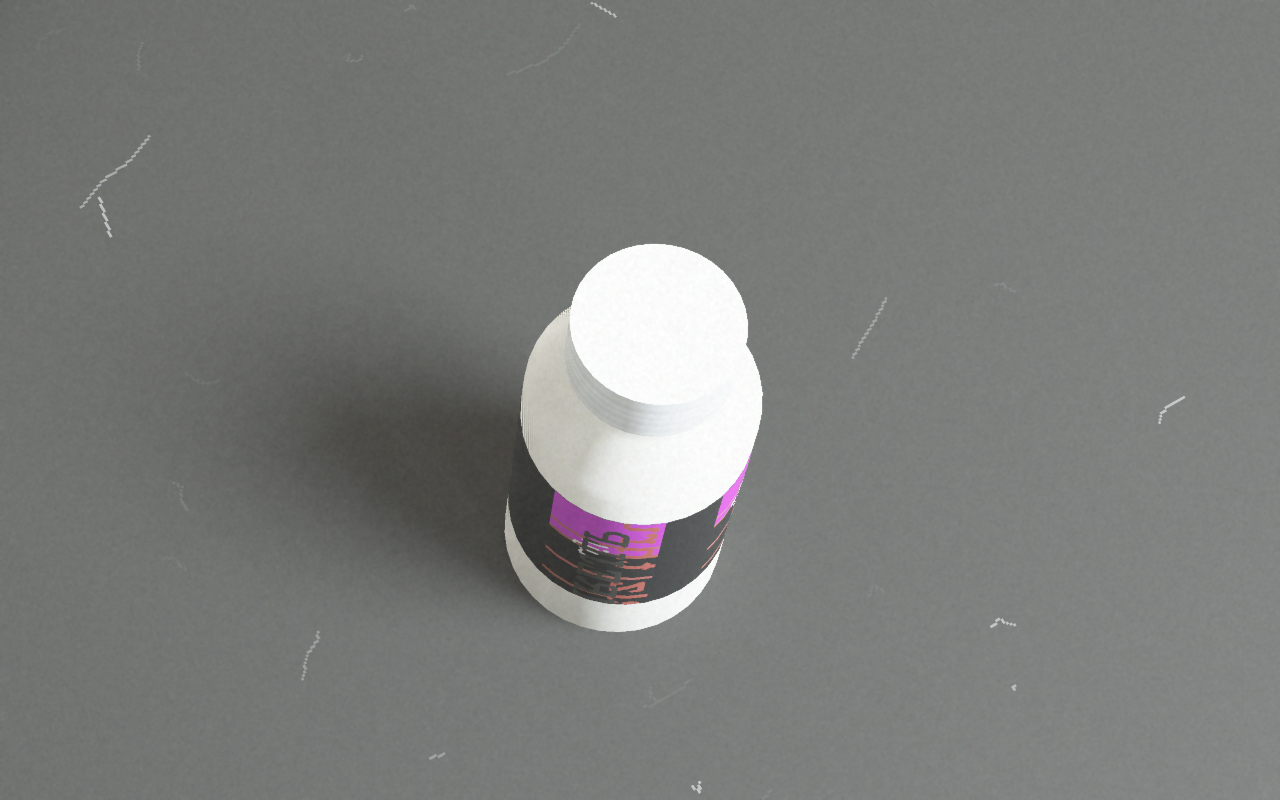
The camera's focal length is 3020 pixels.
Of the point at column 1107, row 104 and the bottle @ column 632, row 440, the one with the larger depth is the point at column 1107, row 104.
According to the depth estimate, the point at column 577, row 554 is fifty-five centimetres from the camera.
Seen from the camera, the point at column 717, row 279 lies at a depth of fifty-one centimetres.
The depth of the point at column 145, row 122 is sixty-two centimetres.
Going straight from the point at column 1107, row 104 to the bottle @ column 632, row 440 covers eighteen centimetres.
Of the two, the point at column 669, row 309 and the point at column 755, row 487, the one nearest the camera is the point at column 669, row 309.
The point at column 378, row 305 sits sixty centimetres from the camera.
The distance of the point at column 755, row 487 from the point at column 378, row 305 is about eight centimetres.
